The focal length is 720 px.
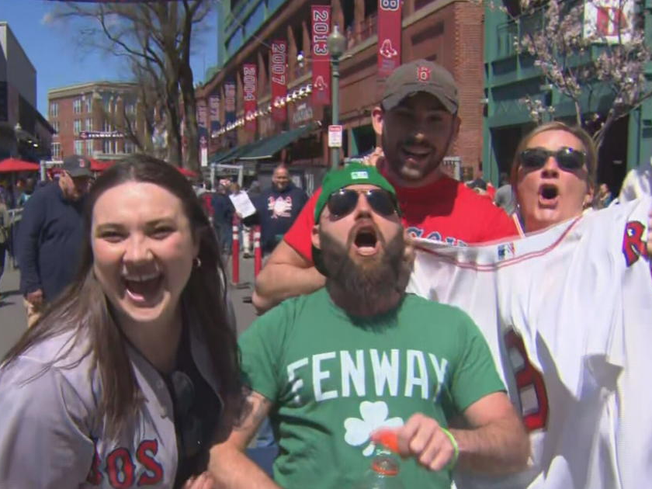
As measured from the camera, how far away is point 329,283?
2074mm

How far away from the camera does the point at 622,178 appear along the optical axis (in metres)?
17.1

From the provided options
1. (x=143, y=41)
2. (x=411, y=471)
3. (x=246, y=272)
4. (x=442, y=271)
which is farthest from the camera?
(x=143, y=41)

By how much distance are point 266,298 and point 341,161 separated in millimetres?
17212

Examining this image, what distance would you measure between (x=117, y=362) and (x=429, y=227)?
1.20 m

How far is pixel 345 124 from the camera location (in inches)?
1239

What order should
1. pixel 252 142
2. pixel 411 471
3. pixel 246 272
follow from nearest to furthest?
pixel 411 471
pixel 246 272
pixel 252 142

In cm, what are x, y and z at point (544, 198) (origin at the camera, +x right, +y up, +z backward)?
(71, 15, -241)

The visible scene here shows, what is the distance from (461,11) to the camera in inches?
820

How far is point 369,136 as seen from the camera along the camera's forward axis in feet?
96.8

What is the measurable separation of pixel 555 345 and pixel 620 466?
338 mm

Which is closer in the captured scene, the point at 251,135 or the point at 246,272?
the point at 246,272

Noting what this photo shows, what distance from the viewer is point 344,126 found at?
31.3 metres

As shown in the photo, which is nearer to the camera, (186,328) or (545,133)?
(186,328)

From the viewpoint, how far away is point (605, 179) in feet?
59.5

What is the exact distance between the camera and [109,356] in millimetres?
1674

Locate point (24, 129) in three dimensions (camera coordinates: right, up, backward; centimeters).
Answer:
(-2639, 1010, -6198)

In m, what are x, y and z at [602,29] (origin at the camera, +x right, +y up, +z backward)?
(5.29, 4.13, -14.21)

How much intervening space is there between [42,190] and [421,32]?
19537 mm

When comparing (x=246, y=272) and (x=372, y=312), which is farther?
(x=246, y=272)

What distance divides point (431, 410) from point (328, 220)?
1.90 ft

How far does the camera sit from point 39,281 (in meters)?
6.07

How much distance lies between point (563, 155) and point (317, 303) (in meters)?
0.97
